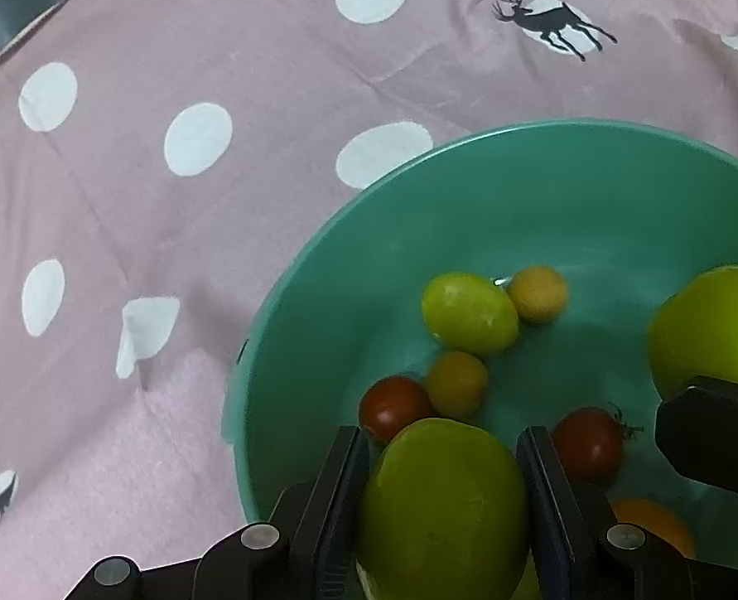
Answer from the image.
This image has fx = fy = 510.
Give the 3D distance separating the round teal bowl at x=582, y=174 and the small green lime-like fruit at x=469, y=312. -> 7.6 centimetres
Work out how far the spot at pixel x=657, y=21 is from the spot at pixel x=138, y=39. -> 48.2 centimetres
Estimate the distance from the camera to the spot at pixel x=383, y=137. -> 34.9 centimetres
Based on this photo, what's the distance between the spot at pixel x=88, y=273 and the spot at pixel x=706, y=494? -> 44.5 centimetres
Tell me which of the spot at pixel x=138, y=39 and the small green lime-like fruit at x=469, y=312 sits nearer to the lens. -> the small green lime-like fruit at x=469, y=312
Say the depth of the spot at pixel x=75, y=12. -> 40.5 centimetres
